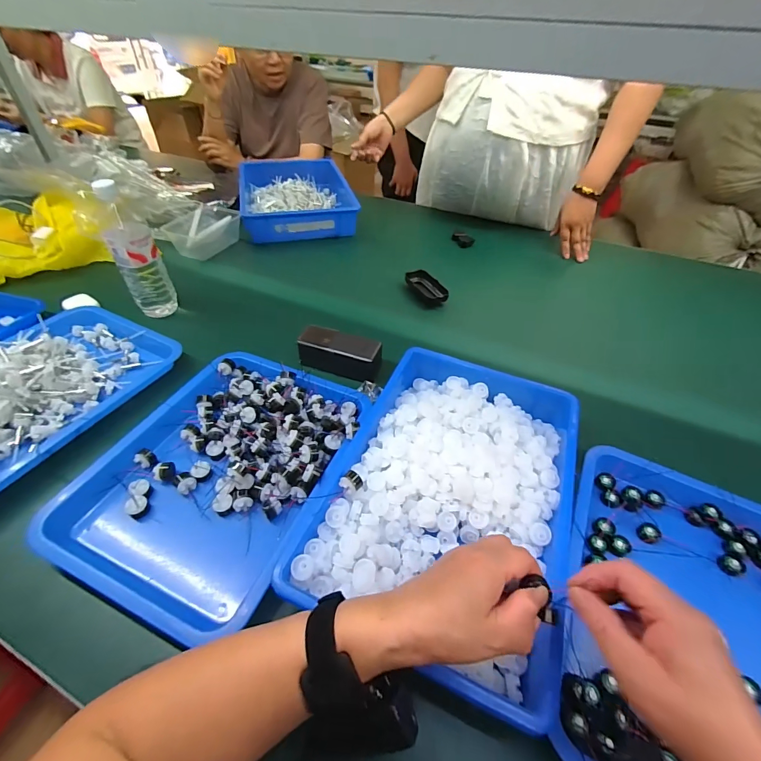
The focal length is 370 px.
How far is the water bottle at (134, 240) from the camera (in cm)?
63.6
